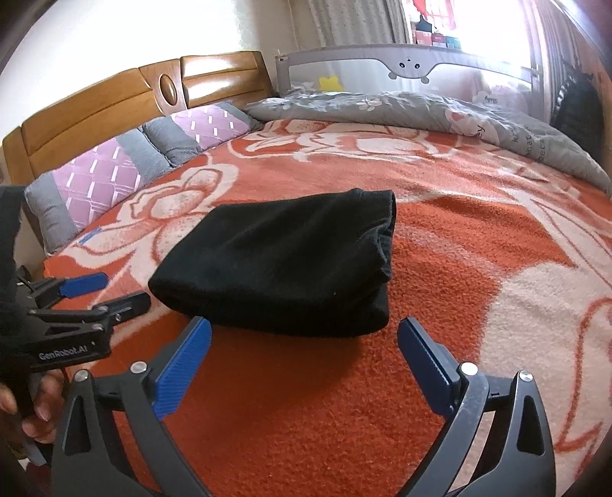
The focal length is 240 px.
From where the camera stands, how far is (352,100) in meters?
0.83

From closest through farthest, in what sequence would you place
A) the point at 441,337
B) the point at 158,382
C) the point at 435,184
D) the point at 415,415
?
the point at 158,382 < the point at 415,415 < the point at 441,337 < the point at 435,184

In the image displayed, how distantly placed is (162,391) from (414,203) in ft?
1.26

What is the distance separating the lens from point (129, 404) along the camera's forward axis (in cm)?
4.6

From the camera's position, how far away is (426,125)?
69.1 centimetres

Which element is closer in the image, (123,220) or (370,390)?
(370,390)

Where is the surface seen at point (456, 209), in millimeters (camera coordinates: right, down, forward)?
(242, -69, 315)

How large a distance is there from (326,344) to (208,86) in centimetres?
143.4

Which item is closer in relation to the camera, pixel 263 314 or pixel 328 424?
pixel 328 424

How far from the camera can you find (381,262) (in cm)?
15.3

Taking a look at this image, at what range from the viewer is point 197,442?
0.12 meters

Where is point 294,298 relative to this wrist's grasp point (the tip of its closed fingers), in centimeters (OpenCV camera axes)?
(-0.8, -0.2, 4.7)

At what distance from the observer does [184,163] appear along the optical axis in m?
0.81

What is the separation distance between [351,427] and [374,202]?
17.9cm

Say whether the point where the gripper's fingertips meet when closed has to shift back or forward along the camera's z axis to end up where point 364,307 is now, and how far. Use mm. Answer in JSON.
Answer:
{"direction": "forward", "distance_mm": 43}

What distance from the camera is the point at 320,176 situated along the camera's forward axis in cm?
47.0

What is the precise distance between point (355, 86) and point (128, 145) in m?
1.37

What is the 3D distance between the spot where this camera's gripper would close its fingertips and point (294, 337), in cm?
8.0

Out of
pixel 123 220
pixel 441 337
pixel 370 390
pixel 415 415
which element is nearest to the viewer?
pixel 415 415

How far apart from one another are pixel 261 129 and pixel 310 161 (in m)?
0.69

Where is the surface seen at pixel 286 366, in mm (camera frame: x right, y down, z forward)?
(-14, 93, 178)

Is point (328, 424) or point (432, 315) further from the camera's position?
point (432, 315)

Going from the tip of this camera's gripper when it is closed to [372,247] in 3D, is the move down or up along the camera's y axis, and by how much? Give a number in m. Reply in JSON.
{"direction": "up", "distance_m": 0.040}

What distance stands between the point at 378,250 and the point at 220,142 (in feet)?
3.33

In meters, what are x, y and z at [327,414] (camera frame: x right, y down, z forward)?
(0.018, 0.116, 0.141)

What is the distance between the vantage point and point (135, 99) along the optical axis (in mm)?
702

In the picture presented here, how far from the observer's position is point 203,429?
13.5cm
